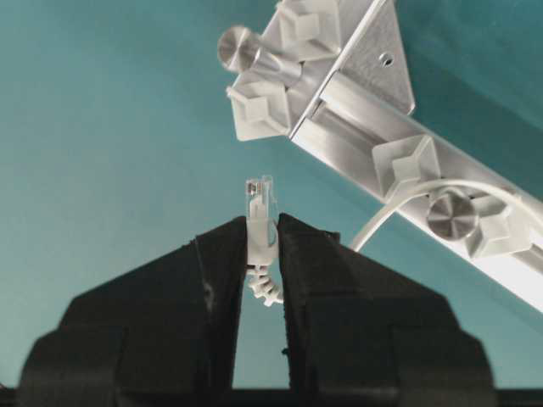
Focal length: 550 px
The estimated depth of the spot at pixel (494, 274) from the camera is 18 cm.
The nearer to the camera, of the spot at pixel (460, 293) and the spot at pixel (467, 393), is the spot at pixel (467, 393).
In terms of distance to the camera, between the spot at pixel (22, 134) and the spot at pixel (236, 36) the larger belongs to the spot at pixel (22, 134).
The direct distance between the spot at pixel (22, 134) and the spot at pixel (507, 101) works out to 22 cm.
The scene depth at the spot at pixel (507, 101) is 20 cm.
The camera's distance to the spot at pixel (402, 369) comes out to 7 cm.
A string stretched from the spot at pixel (402, 369) to the spot at pixel (460, 293) would measure 16 cm.
